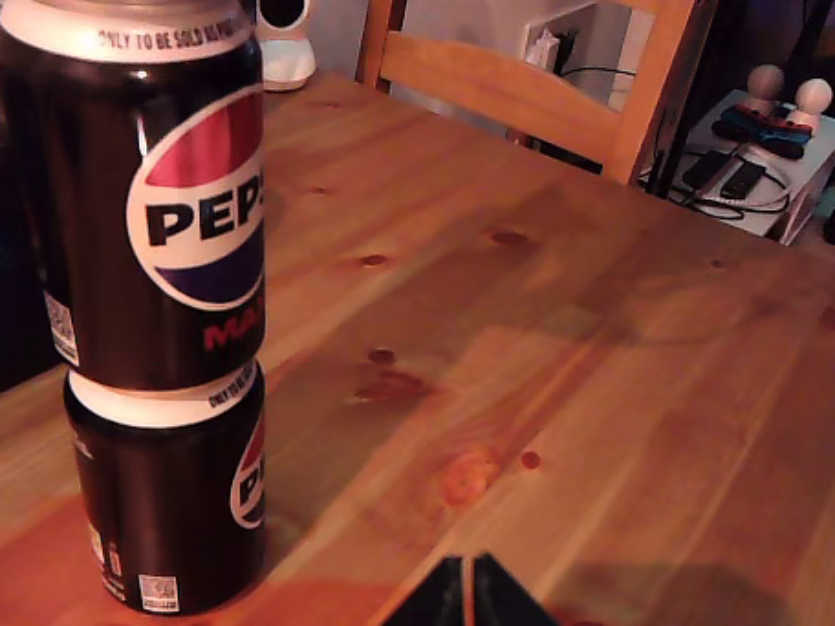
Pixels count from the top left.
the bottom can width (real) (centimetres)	6.0
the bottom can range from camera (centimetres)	26.8
